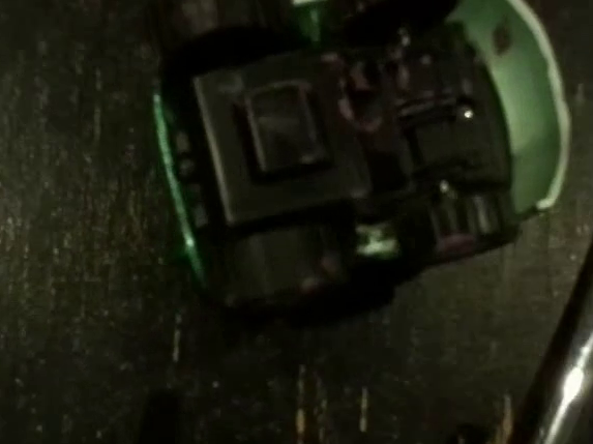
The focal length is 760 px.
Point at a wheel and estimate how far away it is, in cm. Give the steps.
Location: (225, 24)
Edges: (154, 34), (285, 1)
Size in pixels = sqrt((285 - 154)^2 + (34 - 1)^2) = 135 px
True size ≈ 2.8 cm
Distance from the camera = focal length * true size / size in pixels = 760 * 2.8 / 135 = 15.8 cm
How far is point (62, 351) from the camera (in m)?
0.185
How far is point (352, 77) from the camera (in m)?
0.157
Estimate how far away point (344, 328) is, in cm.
19.0
